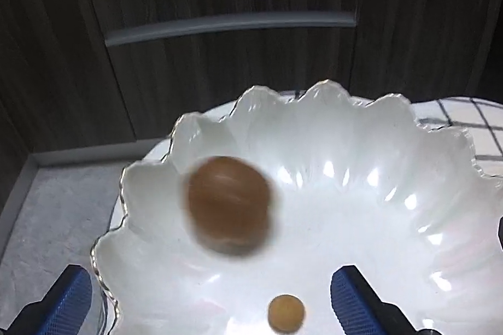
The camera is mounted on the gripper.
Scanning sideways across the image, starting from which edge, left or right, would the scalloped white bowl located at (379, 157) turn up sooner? right
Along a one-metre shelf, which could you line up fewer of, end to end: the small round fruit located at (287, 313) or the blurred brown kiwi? the blurred brown kiwi
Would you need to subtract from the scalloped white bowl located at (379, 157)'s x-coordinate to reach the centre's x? yes
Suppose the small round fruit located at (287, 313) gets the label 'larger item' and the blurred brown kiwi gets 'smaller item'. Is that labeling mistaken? yes
